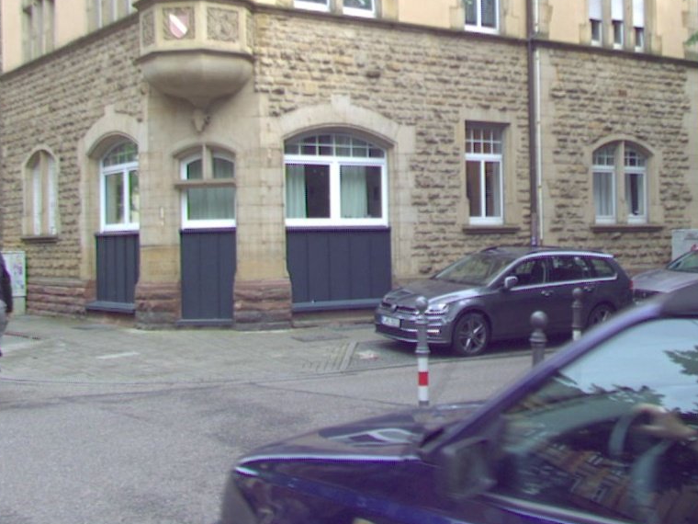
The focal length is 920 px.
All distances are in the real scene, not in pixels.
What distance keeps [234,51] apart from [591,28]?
27.4ft

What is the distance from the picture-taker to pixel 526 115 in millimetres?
18222

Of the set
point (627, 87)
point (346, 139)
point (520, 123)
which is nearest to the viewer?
point (346, 139)

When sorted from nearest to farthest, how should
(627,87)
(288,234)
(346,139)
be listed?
1. (288,234)
2. (346,139)
3. (627,87)

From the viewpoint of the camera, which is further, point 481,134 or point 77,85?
point 481,134

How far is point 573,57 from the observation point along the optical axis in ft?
61.4

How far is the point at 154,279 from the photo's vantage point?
16055 mm

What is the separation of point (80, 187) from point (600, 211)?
10.9m

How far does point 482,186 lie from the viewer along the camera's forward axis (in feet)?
59.1

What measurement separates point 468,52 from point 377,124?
2.56 m

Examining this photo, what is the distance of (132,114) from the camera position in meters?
16.4

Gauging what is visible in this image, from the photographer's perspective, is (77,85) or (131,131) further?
(77,85)

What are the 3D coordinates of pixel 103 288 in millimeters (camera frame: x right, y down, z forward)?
(-4608, 464, 17872)

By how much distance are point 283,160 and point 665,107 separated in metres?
9.36

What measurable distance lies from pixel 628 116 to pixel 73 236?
11831mm

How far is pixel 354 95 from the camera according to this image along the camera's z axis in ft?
53.8

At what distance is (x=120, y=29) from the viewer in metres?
16.7

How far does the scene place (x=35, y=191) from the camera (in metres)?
21.0

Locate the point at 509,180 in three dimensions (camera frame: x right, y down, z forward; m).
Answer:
(3.24, -1.59, 18.14)

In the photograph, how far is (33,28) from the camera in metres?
20.5

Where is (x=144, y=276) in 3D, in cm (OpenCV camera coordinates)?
(-347, 23, 1616)

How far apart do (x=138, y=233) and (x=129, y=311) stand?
4.57 ft

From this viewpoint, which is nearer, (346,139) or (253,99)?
(253,99)
